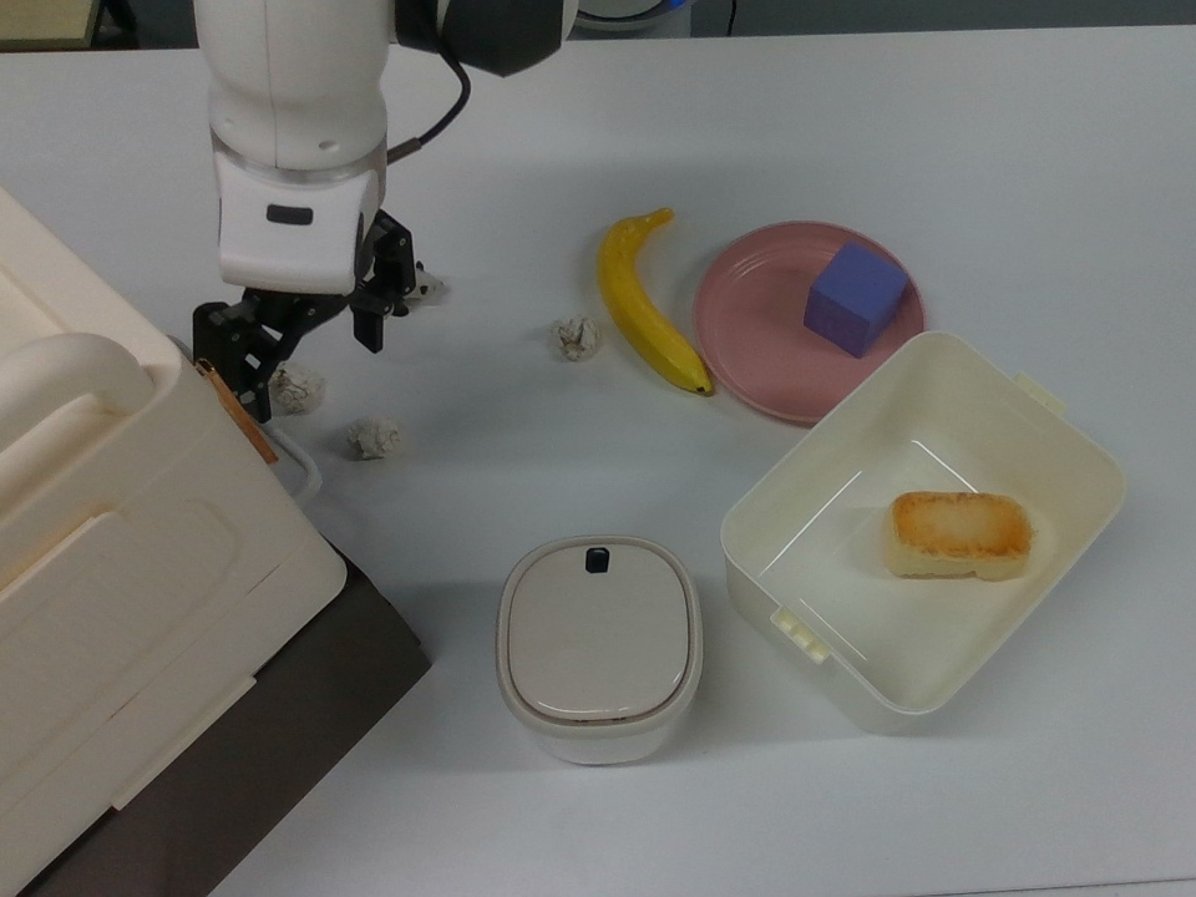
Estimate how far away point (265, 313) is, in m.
0.64
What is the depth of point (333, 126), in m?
0.54
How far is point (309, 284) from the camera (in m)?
0.55
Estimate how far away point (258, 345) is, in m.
0.67
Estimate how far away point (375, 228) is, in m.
0.70
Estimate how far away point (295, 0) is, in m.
0.48
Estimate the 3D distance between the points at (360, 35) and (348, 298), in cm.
20.8
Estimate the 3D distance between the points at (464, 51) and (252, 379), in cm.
23.9
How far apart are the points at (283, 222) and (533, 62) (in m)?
0.16
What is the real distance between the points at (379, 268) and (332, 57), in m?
0.24
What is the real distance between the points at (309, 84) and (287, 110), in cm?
2.0
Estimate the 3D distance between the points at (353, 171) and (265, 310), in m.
0.12
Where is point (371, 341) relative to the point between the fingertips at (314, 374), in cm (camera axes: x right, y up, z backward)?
3.3, 2.3, -1.7
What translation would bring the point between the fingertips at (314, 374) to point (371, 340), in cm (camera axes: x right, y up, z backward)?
3.4, 2.4, -1.6
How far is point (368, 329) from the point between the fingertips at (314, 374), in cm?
4.6
